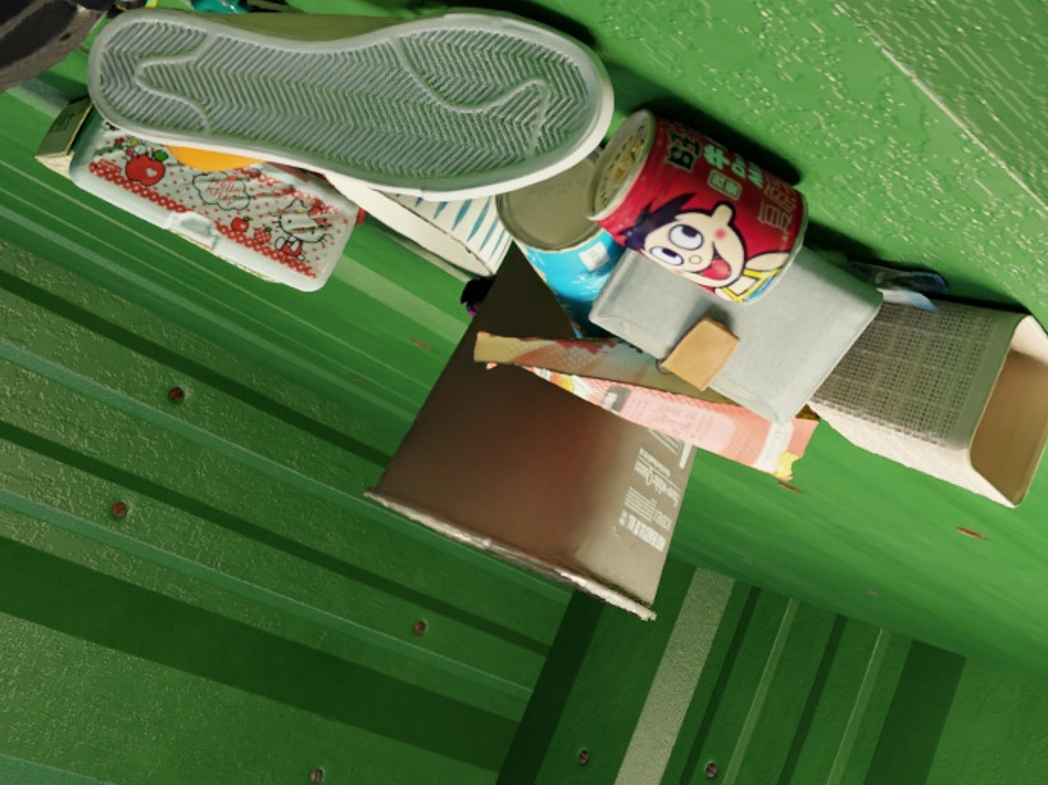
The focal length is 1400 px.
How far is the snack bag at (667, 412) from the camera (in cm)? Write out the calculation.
Edge pixels: (481, 332), (800, 458)
True size ≈ 21.2 cm
Apparent size = √((800 − 481)² + (458 − 332)²) = 343 px
Distance from the camera = focal length × true size / apparent size = 1400 × 21.2 / 343 = 86.5 cm
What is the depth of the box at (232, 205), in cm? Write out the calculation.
Edge pixels: (53, 126), (347, 243)
True size ≈ 23.6 cm
Apparent size = √((347 − 53)² + (243 − 126)²) = 316 px
Distance from the camera = focal length × true size / apparent size = 1400 × 23.6 / 316 = 104.6 cm
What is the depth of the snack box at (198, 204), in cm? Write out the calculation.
Edge pixels: (58, 114), (343, 253)
True size ≈ 27.6 cm
Apparent size = √((343 − 58)² + (253 − 114)²) = 317 px
Distance from the camera = focal length × true size / apparent size = 1400 × 27.6 / 317 = 121.9 cm
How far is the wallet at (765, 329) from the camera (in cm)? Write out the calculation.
Edge pixels: (624, 251), (834, 370)
True size ≈ 13.1 cm
Apparent size = √((834 − 624)² + (370 − 251)²) = 241 px
Distance from the camera = focal length × true size / apparent size = 1400 × 13.1 / 241 = 76.1 cm
